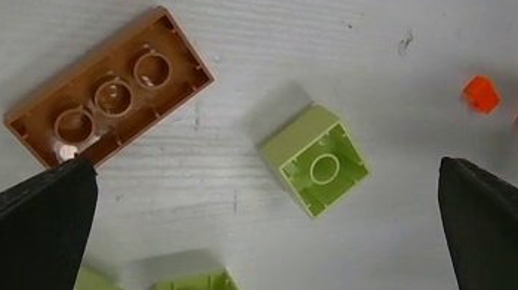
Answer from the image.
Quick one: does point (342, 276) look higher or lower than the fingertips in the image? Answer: lower
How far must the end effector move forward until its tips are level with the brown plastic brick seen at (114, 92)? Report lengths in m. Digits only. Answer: 0.048
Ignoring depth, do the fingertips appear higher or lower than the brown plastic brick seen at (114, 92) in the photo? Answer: lower
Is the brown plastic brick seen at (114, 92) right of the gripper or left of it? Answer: left
